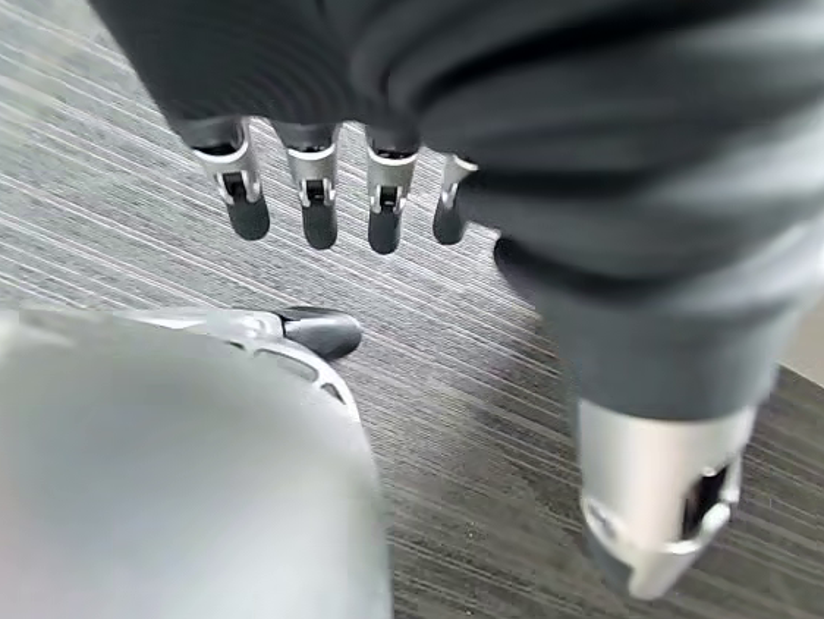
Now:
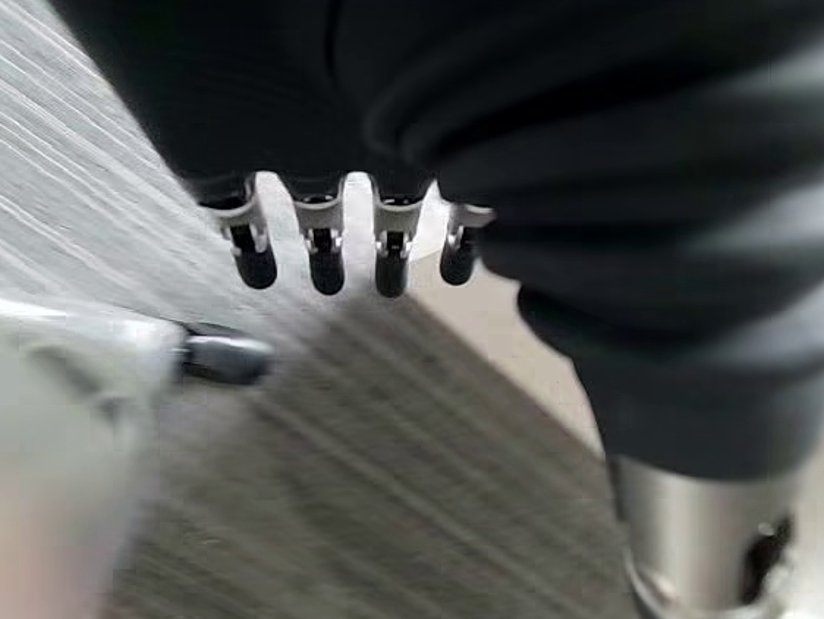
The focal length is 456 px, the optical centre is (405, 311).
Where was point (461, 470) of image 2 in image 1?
hidden
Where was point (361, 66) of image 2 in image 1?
on the gripper
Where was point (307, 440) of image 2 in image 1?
[520, 482]
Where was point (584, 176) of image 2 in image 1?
on the gripper
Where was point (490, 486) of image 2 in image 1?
hidden
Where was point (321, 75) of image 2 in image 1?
on the gripper
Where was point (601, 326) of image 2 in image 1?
on the gripper
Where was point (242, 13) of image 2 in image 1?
on the gripper
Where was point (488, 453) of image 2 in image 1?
hidden
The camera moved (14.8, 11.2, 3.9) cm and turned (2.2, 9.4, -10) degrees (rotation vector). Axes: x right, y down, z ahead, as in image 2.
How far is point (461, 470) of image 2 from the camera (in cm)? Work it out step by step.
Match in image 1: hidden, so can't triangulate
Depth by eye ~ 69.8 cm
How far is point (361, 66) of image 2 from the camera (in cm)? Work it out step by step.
Match in image 1: it moves with the camera, so can't triangulate
Depth by eye ~ 6.4 cm
